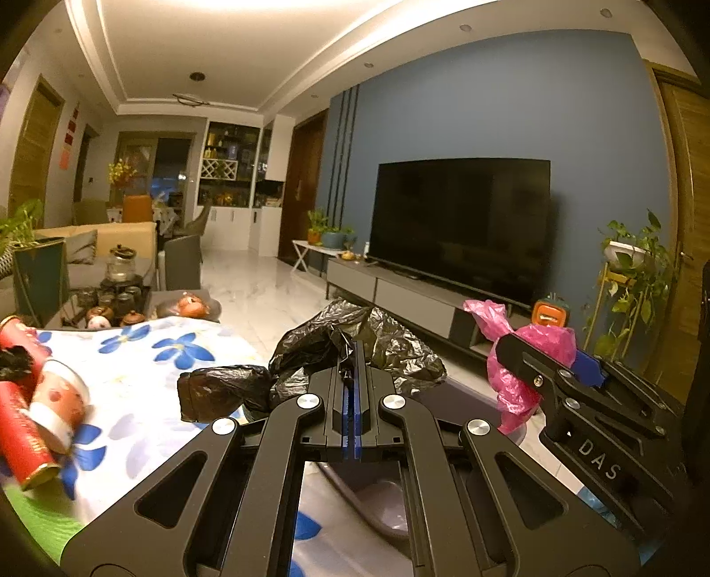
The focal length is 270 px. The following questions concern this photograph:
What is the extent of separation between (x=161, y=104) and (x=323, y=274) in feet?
13.299

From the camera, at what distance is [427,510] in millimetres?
43

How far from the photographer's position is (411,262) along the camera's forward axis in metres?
1.947

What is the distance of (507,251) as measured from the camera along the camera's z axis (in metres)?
1.354

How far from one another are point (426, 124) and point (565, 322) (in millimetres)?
1765

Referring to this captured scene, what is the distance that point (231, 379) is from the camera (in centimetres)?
12.3

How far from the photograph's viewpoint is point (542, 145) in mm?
1170

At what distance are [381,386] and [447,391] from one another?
304mm

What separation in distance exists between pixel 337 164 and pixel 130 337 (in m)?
2.998

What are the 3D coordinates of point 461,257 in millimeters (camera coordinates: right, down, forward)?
(680, -169, 1611)

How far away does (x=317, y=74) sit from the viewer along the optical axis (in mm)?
2508

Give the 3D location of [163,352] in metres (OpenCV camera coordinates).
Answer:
(-0.245, 0.087, 0.280)

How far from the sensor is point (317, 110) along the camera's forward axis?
3.356m

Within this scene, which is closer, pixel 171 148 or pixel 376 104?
pixel 376 104

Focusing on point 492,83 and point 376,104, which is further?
point 376,104

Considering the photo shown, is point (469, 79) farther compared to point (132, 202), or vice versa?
point (132, 202)

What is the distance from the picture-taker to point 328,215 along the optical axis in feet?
10.202

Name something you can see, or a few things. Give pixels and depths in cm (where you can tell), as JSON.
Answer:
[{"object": "bin", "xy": [382, 502]}, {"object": "flowered cloth", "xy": [147, 377], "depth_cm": 22.4}, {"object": "crumpled black bag", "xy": [337, 355]}]
